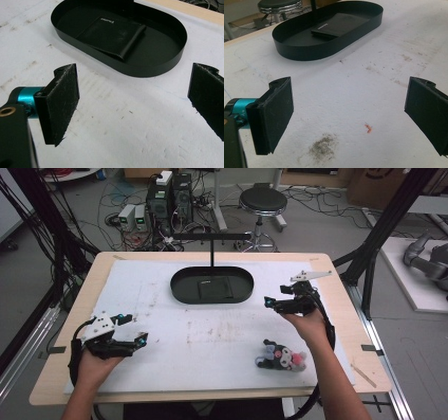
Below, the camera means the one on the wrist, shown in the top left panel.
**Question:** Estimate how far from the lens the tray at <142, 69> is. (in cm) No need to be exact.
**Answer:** 25 cm

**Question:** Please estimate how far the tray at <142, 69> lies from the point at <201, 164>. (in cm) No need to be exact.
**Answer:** 15 cm

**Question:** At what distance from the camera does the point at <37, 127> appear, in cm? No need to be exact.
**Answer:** 24 cm

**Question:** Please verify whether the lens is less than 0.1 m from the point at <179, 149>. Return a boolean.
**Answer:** false

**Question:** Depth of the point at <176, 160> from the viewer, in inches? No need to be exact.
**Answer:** 8 in

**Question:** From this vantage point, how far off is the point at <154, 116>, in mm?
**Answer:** 232 mm

